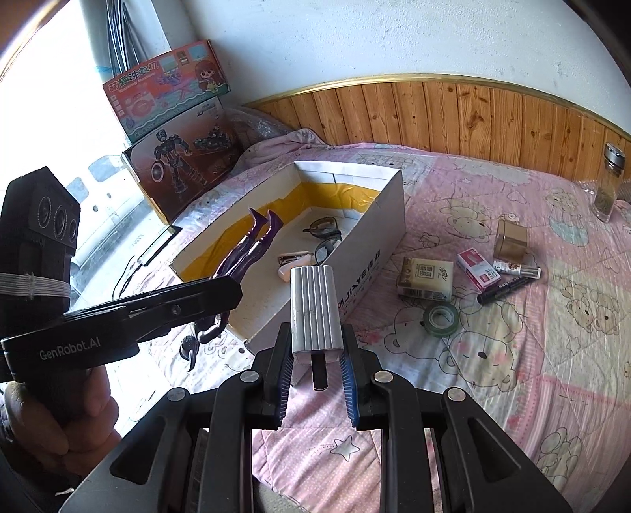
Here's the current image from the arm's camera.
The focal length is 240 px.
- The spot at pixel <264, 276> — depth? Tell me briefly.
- I'd say 0.425 metres.
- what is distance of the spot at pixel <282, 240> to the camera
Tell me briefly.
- It's about 0.480 metres away.
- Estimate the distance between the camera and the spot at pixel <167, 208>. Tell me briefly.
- I'd say 0.729 metres.
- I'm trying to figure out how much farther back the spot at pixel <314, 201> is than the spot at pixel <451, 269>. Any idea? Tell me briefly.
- Looks like 0.202 metres.
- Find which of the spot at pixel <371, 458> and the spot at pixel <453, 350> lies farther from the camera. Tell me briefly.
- I think the spot at pixel <453, 350>.
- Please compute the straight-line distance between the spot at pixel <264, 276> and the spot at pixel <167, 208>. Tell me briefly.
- About 0.576 metres, straight-line.
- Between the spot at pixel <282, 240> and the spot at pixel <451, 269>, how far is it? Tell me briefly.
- Around 0.318 metres, point to point.
